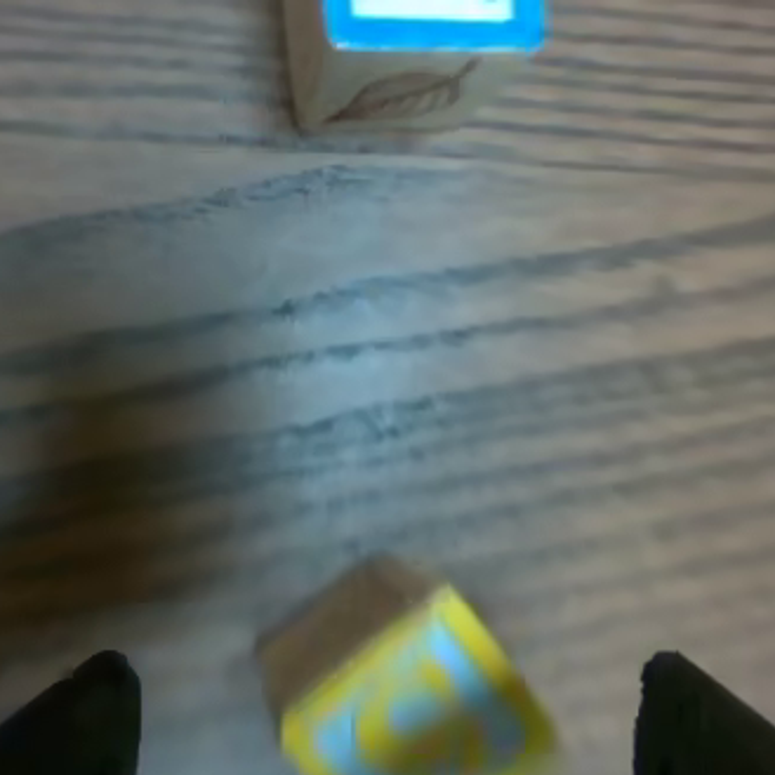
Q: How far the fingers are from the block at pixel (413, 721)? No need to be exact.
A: Around 8 mm
